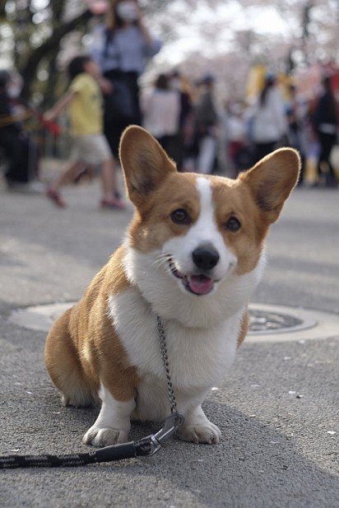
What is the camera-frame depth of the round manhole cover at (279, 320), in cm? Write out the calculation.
Opposite edges: (249, 322), (303, 323)
Actual size across the view ≈ 33.3 cm
Apparent size = √((303 − 249)² + (323 − 322)²) = 54 px
Focal length ≈ 900 px
Depth = focal length × actual size / apparent size = 900 × 33.3 / 54 = 555.0 cm
